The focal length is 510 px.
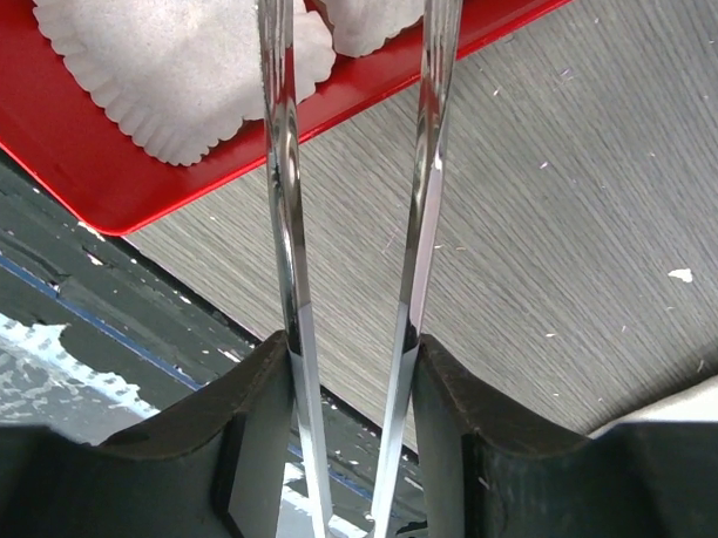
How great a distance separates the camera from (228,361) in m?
0.30

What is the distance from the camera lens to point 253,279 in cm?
25.1

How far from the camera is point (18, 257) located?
0.26m

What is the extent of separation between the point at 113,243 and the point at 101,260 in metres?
0.02

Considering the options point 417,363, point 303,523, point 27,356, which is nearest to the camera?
point 417,363

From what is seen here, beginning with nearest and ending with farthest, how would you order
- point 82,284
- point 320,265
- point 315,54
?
point 315,54 → point 320,265 → point 82,284

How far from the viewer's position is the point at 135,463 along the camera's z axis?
0.04 m

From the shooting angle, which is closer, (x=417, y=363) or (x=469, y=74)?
(x=417, y=363)

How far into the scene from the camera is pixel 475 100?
0.583ft

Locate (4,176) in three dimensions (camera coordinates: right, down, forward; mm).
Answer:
(-160, -42, 229)

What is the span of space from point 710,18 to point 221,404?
0.573 ft

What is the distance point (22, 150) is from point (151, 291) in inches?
5.28

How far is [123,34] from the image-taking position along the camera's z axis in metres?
0.17

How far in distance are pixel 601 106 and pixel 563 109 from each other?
0.01 metres

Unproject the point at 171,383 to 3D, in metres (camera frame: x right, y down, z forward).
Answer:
(-0.117, 0.072, 0.318)

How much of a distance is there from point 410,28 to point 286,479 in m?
0.33

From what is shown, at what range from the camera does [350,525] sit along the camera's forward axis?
421mm

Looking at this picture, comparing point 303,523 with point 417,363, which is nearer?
point 417,363

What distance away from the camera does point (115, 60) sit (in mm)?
173

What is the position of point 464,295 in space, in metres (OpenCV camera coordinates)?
(0.050, 0.013, 0.239)

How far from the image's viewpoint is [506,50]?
0.17 m

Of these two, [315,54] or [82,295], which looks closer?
[315,54]

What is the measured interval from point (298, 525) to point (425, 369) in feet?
1.28
